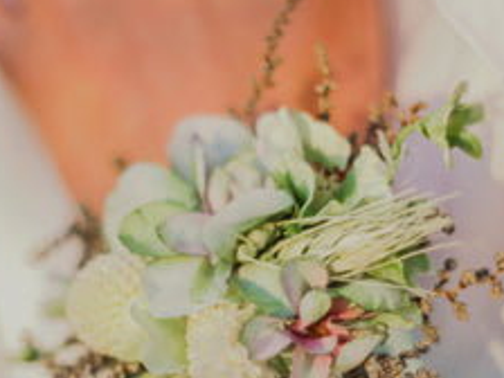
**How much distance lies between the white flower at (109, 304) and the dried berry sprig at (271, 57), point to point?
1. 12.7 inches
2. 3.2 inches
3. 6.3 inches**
2

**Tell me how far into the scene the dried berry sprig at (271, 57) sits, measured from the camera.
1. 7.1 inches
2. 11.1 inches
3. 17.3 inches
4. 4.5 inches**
3

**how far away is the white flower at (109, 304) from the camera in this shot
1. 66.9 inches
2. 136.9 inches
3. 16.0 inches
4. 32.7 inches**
3

